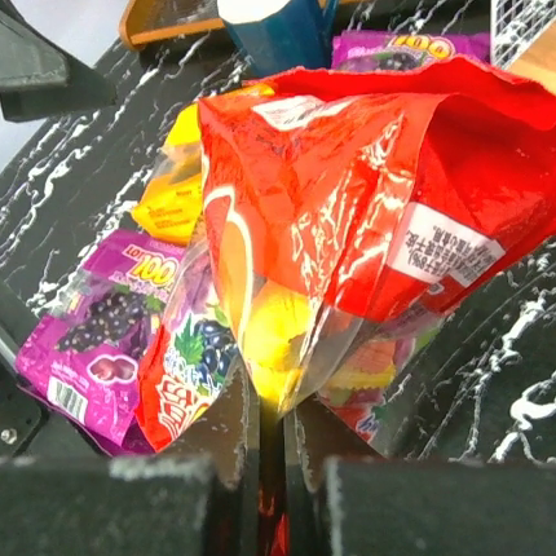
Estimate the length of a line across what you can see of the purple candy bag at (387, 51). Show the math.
Actual size ≈ 12.4 cm
Opposite edges: (332, 51), (489, 51)
Apparent size = 489 - 332 = 157 px
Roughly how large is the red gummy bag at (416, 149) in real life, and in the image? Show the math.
Actual size ≈ 8.0 cm
Opposite edges: (215, 273), (529, 81)
Apparent size = sqrt((529 - 215)^2 + (273 - 81)^2) = 368 px
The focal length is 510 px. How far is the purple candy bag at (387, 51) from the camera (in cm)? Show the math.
Distance = focal length * actual size / apparent size = 510 * 12.4 / 157 = 40.3 cm
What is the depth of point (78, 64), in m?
0.325
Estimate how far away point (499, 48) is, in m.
0.415
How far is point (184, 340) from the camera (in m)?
0.175
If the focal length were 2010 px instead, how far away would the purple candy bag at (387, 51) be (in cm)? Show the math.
Distance = focal length * actual size / apparent size = 2010 * 12.4 / 157 = 158.8 cm
